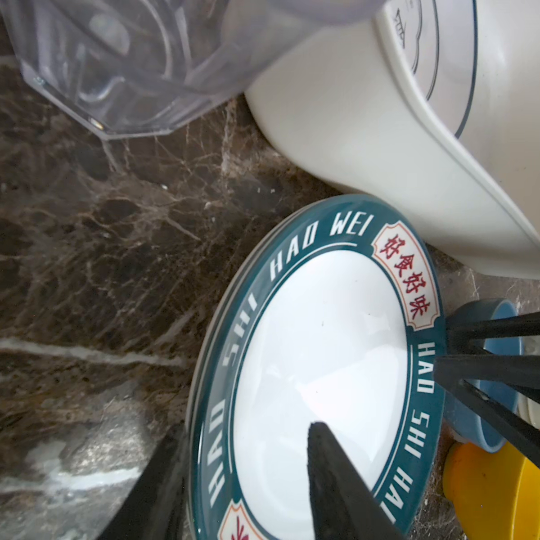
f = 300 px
To find the blue bowl at (474, 430) in a copy of this photo rotated 180 degrees, should you look on the right or left?
left

If you had to point to where the blue bowl at (474, 430) isn't, would you point right or left of centre?
left

